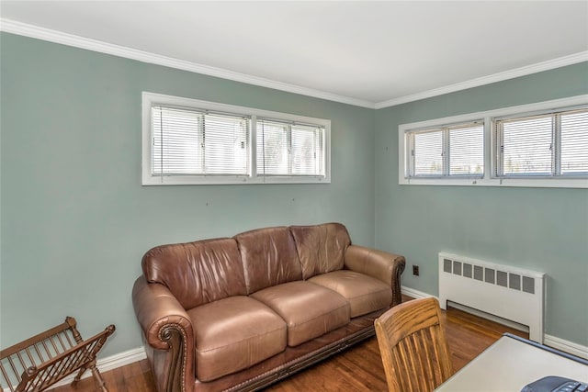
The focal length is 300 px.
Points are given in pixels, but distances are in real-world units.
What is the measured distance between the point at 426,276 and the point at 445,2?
2.89m

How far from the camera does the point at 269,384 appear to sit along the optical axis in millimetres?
2080

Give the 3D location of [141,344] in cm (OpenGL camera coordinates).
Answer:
(-126, -122, -250)

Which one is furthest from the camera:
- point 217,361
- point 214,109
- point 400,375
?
point 214,109

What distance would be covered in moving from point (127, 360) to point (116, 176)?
4.79 ft

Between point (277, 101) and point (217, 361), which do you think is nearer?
point (217, 361)

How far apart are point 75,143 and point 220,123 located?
3.76 ft

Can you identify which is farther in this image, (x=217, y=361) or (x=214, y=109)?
(x=214, y=109)

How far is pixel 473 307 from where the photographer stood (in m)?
3.14

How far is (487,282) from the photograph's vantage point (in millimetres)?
3031

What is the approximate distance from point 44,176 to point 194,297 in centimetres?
136

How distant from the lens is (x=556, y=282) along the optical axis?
2672 mm

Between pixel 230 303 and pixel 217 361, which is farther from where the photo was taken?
pixel 230 303

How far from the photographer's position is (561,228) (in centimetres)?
264

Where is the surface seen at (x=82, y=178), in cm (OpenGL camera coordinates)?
(-156, 13, -225)

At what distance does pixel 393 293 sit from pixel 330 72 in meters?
2.19

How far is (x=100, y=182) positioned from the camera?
2.32 m

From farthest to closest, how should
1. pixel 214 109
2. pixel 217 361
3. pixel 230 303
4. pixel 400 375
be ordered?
pixel 214 109, pixel 230 303, pixel 217 361, pixel 400 375

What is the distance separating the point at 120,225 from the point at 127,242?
0.15 meters

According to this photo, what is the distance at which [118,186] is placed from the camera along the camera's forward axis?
239cm

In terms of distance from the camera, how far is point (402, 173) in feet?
12.6

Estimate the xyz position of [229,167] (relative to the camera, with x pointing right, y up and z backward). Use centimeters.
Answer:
(-62, 27, -293)

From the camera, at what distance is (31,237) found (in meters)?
2.08
